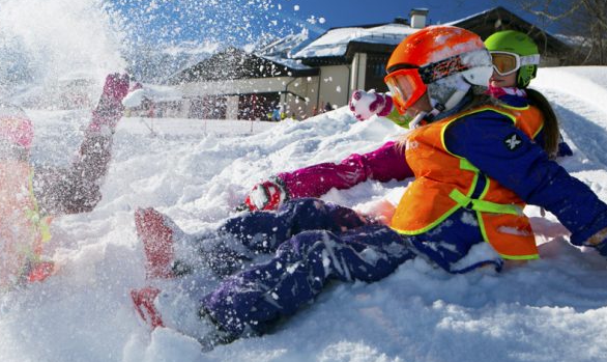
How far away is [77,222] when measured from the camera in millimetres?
3712

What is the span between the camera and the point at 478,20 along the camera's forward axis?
77.8 ft

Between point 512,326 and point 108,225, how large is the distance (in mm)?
2666

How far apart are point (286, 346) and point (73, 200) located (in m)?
1.70

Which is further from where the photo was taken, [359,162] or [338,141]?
[338,141]

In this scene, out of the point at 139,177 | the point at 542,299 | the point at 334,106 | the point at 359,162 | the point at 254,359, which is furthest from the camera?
the point at 334,106

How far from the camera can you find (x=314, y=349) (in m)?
1.77

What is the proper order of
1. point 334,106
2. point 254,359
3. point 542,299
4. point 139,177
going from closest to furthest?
1. point 254,359
2. point 542,299
3. point 139,177
4. point 334,106

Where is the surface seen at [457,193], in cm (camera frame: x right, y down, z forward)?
(65, 5, 238)

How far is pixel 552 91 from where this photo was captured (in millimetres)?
5735

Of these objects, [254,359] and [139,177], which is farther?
[139,177]

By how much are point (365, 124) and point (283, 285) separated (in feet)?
12.6

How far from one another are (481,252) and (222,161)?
362 centimetres

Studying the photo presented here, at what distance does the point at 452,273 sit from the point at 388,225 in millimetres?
474

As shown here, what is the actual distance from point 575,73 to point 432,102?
4.20 metres

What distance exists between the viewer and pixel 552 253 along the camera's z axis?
261cm

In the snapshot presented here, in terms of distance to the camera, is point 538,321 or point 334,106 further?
point 334,106

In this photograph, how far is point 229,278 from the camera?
212cm

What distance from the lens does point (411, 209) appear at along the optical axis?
96.2 inches

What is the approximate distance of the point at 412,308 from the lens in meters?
1.97

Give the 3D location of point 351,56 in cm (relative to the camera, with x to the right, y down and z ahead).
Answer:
(206, -542, 2414)

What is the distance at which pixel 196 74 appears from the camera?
89.0ft

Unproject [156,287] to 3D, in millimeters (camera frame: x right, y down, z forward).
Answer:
(-614, 446, 2246)
